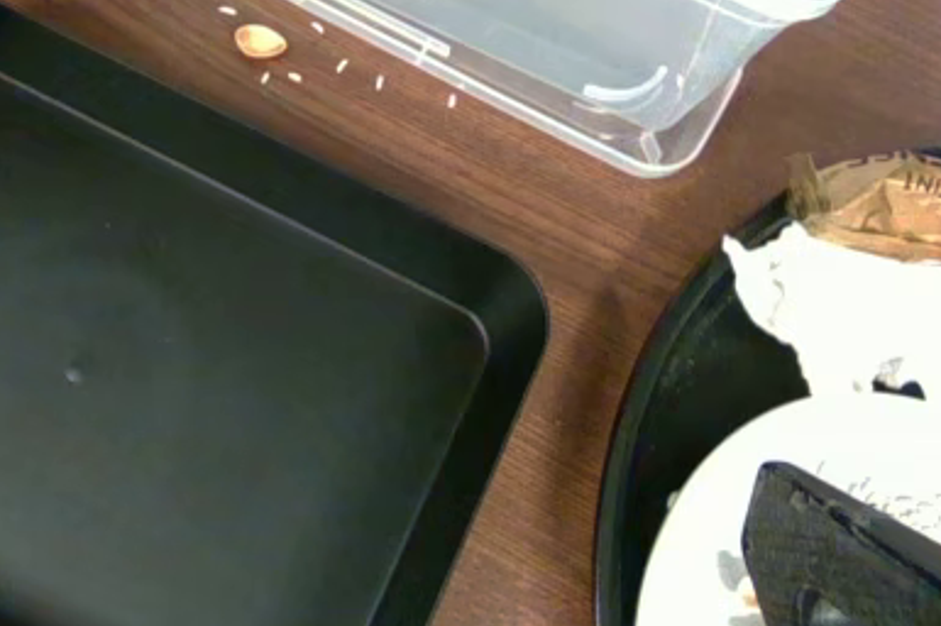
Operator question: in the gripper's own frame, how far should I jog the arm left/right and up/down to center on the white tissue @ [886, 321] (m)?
Right 0.18 meters, down 0.08 meters

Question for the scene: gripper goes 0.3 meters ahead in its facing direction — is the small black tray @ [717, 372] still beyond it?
No

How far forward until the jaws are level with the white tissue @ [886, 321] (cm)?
16 centimeters

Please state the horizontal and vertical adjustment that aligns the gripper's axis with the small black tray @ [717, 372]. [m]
Right 0.13 meters, down 0.10 meters

